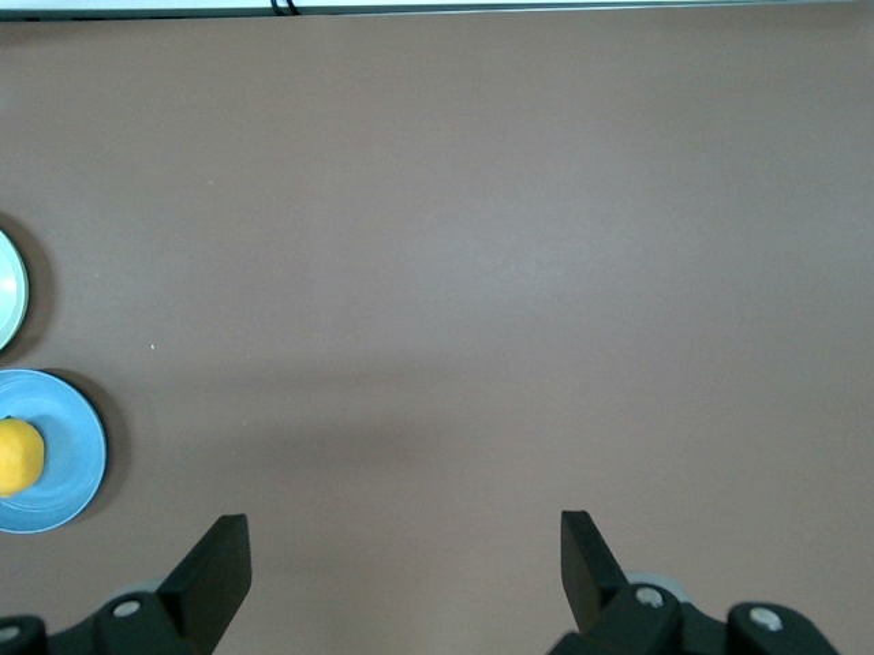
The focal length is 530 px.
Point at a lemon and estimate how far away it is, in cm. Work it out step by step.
Pixel: (17, 457)
Opposite edges: (22, 420), (22, 490)
Apparent span = 490 - 420 = 70 px
Physical span ≈ 8.0 cm
Distance = focal length · physical span / apparent span = 530 · 8.0 / 70 = 60.6 cm
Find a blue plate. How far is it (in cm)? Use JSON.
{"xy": [73, 466], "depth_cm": 63.9}
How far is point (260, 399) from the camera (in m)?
0.642
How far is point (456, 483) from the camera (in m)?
0.647
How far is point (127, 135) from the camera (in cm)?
62.4
